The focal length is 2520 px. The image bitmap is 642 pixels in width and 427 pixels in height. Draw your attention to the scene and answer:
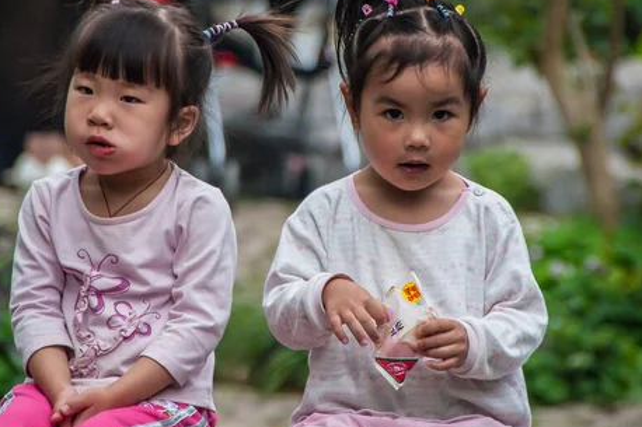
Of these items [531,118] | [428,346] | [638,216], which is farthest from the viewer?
[531,118]

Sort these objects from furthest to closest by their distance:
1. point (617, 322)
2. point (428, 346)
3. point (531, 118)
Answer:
point (531, 118), point (617, 322), point (428, 346)

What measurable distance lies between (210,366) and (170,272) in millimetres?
261

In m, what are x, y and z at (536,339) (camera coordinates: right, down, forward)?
(0.40, 0.23, 4.69)

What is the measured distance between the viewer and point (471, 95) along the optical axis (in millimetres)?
4735

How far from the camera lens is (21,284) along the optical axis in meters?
4.95

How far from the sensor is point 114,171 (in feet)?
15.8

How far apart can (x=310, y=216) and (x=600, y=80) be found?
29.9 ft

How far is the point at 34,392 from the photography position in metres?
4.82

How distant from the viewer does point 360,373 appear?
15.7 ft

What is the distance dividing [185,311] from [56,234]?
348 mm

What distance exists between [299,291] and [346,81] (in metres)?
0.51

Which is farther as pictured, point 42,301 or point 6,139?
point 6,139

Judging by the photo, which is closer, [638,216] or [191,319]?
[191,319]

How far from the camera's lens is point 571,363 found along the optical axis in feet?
34.0

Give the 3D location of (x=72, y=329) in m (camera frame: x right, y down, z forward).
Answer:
(-0.48, 0.23, 4.92)

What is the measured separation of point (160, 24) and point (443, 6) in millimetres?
546

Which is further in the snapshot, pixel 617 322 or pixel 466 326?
pixel 617 322

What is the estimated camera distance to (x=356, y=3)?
5.03 m

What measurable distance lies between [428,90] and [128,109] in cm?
58

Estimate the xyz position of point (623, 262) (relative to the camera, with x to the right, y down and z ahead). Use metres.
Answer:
(1.46, 0.24, 12.16)

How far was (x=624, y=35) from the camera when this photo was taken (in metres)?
27.0

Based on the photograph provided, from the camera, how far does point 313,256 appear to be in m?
4.85
